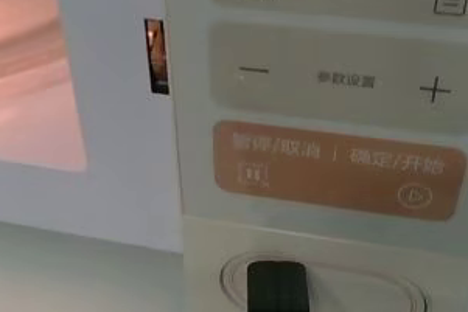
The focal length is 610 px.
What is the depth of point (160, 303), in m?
0.220
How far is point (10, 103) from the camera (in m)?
0.237
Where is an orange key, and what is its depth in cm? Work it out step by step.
Location: (339, 171)
Edge pixels: (213, 155), (460, 186)
Apparent span = √((460 − 213)² + (186 − 155)²) = 249 px
Actual span ≈ 5.9 cm
Depth = focal length × actual span / apparent span = 610 × 5.9 / 249 = 14.5 cm
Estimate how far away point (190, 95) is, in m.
0.144
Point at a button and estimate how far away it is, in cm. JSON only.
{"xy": [384, 298], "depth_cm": 16.6}
